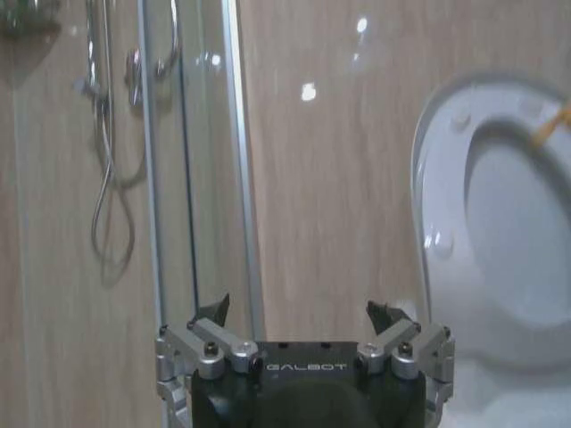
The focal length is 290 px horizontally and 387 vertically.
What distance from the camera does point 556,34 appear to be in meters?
0.841

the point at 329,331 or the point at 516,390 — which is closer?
the point at 516,390

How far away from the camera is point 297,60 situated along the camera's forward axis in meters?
0.971

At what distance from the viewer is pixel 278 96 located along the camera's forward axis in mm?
974

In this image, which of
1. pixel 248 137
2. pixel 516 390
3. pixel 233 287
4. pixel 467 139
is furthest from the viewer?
pixel 248 137

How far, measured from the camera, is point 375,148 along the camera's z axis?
3.016 feet

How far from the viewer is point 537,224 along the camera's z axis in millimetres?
575

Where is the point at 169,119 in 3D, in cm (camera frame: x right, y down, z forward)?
(-22.6, -13.9, 56.0)

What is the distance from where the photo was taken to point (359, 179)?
0.921 meters

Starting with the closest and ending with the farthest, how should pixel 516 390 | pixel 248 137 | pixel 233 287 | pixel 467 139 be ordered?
pixel 516 390 < pixel 467 139 < pixel 233 287 < pixel 248 137

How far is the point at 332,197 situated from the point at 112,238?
0.741 m

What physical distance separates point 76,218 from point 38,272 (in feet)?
0.640

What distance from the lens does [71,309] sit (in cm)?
98.7

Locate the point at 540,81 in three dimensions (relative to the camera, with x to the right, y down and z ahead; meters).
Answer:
(0.541, -0.213, 0.614)

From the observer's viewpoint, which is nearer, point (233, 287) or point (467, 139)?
point (467, 139)

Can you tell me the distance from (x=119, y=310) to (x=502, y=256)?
1.073 metres

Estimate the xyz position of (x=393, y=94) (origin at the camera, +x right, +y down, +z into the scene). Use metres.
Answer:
(0.337, -0.288, 0.920)

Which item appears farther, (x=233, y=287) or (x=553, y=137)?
(x=233, y=287)

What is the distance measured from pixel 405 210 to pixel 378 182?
0.104 m

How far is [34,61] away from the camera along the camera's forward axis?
106.9cm

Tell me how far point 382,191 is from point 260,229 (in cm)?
39.5

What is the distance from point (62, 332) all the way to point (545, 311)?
4.354 ft

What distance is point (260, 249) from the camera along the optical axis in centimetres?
93.9
